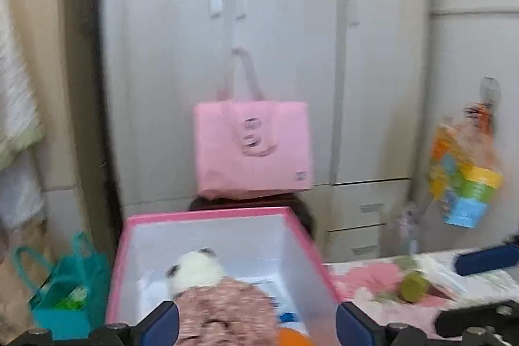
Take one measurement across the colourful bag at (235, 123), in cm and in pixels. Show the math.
Actual size ≈ 31.8 cm
Opposite edges: (194, 126), (307, 118)
Size in pixels = √((307 - 194)² + (126 - 118)²) = 113 px
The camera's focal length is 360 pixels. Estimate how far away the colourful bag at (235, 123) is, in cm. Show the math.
Distance from the camera = focal length × actual size / size in pixels = 360 × 31.8 / 113 = 101.3 cm
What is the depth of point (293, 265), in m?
0.44
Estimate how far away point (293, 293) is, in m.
0.44
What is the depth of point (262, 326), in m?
0.32
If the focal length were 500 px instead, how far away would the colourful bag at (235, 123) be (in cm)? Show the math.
Distance from the camera = focal length × actual size / size in pixels = 500 × 31.8 / 113 = 140.7 cm
